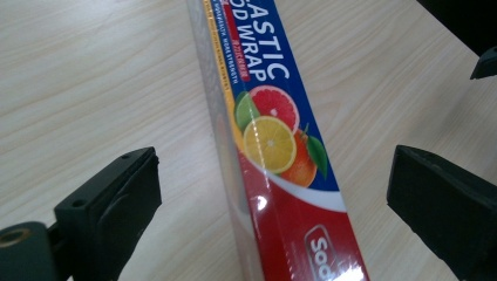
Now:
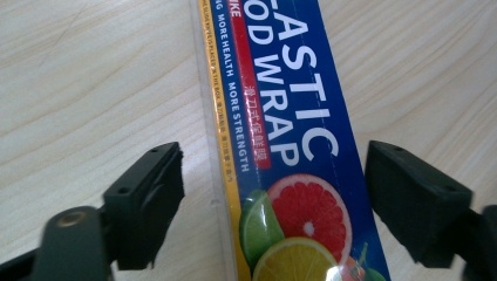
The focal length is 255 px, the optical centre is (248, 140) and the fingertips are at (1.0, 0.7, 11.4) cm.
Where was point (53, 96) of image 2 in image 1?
[96, 67]
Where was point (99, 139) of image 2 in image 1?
[129, 95]
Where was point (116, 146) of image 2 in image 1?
[142, 99]
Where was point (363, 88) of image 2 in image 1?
[313, 63]
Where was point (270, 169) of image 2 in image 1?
[250, 81]
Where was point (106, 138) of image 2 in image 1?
[134, 94]
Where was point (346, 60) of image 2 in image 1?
[300, 45]
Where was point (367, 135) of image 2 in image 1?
[317, 93]
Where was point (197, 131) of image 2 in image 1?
[197, 90]
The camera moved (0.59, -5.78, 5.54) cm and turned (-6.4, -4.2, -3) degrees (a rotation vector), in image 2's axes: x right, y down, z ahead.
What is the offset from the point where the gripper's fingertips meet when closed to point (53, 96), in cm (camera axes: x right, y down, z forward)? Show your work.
Same point in image 1: (96, 67)
Lens distortion: small
With the camera's turn undone = (96, 67) rotated by (6.4, 4.2, 3) degrees = (120, 31)
Disparity in x = 120 - 53 = 67 px
Pixels from centre = 120 - 248 = -128 px
Depth = (focal length * move right - pixels from centre * move ahead) / disparity = (255 * 0.59 - (-128) * 5.54) / 67 = (150.45 - (-709.12)) / 67 = 859.57 / 67 = 12.8 cm
Right of the camera = (x - centre x) * depth / focal length = (53 - 248) * 12.8 / 255 = -9.8 cm
Down from the camera = (y - centre y) * depth / focal length = (96 - 140) * 12.8 / 255 = -2.2 cm
Offset = (right, down, depth) - fingertips = (-9.8, -2.2, 12.8) - (1.0, 0.7, 11.4) = (-10.8, -2.9, 1.4) cm
Between the fingers? no
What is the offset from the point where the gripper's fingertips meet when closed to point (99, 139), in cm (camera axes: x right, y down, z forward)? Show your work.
Same point in image 1: (129, 95)
Lens distortion: small
With the camera's turn undone = (129, 95) rotated by (6.4, 4.2, 3) degrees = (151, 61)
Disparity in y = 61 - 139 = -78 px
Pixels from centre = 61 - 140 = -79 px
Depth = (focal length * move down - pixels from centre * move ahead) / disparity = (255 * (-5.78) - (-79) * 5.54) / (-78) = (-1473.9 - (-437.66)) / (-78) = -1036.24 / (-78) = 13.3 cm
Right of the camera = (x - centre x) * depth / focal length = (99 - 248) * 13.3 / 255 = -7.8 cm
Down from the camera = (y - centre y) * depth / focal length = (139 - 140) * 13.3 / 255 = -0.1 cm
Offset = (right, down, depth) - fingertips = (-7.8, -0.1, 13.3) - (1.0, 0.7, 11.4) = (-8.8, -0.8, 1.9) cm
Between the fingers? no
